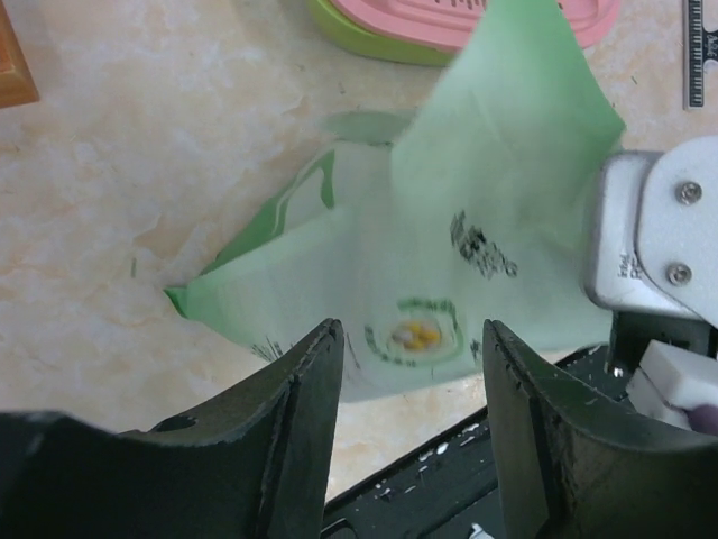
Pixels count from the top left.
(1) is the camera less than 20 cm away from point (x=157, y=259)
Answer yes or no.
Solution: no
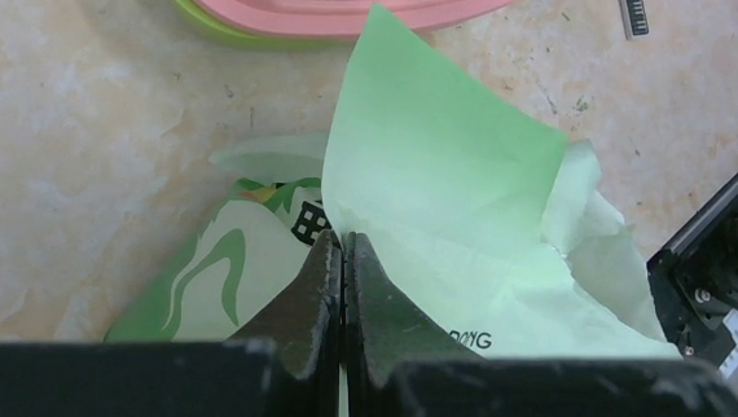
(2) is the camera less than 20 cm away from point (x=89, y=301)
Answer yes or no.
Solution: no
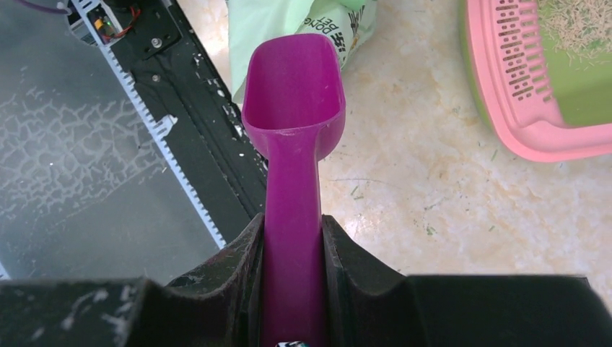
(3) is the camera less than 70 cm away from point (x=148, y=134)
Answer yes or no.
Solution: yes
